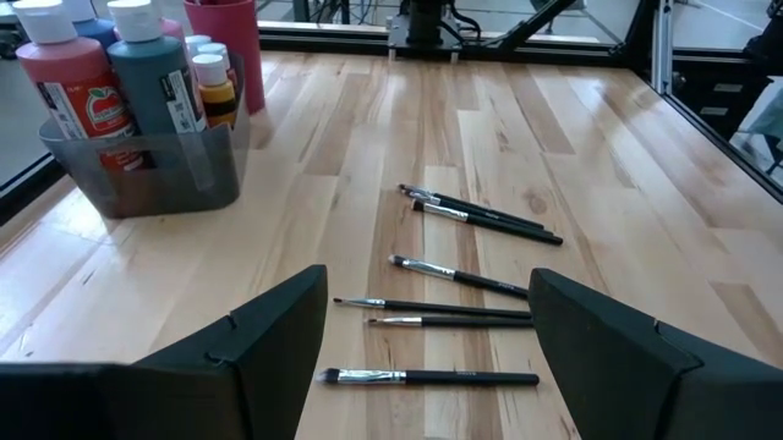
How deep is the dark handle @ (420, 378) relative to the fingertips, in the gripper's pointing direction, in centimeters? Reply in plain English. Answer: About 10.0 centimeters, forward only.
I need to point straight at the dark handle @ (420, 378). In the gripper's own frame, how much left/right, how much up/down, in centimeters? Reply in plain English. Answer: Shift 0.6 centimeters right and 11.7 centimeters down.
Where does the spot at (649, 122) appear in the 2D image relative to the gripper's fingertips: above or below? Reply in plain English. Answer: In the 2D image, the spot at (649, 122) is above the gripper's fingertips.
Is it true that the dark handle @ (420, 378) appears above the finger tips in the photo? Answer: No.
